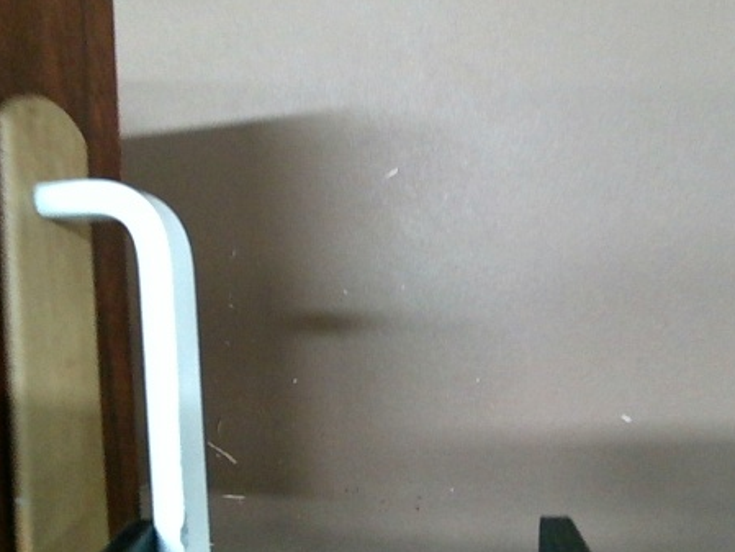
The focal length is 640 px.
What distance separates the spot at pixel column 360, row 159 from the camera? A rough figure will do. Tell me briefly. Somewhere near 29 centimetres.
Which is nearest the camera out of the spot at pixel column 87, row 84 and the spot at pixel column 480, row 510? Answer in a sentence. The spot at pixel column 87, row 84 is closer.
From the camera, how far is the spot at pixel column 393, row 120? A rough figure will do. Tell me briefly. 28 centimetres, roughly.
